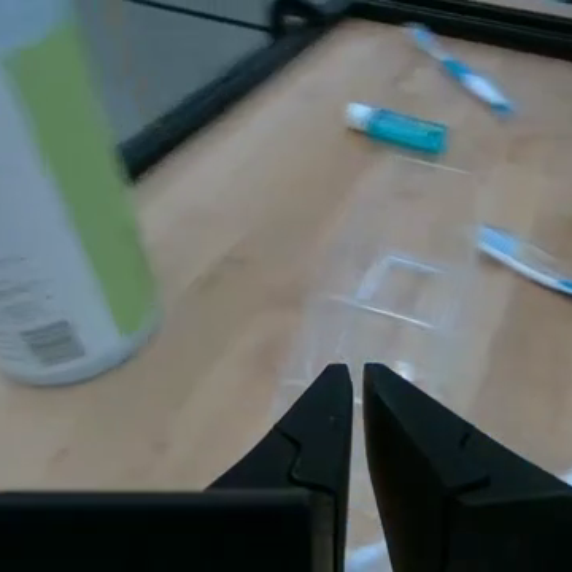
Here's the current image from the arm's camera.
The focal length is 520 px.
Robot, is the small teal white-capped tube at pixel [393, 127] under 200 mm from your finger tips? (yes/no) No.
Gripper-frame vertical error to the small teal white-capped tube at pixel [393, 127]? Up 36 mm.
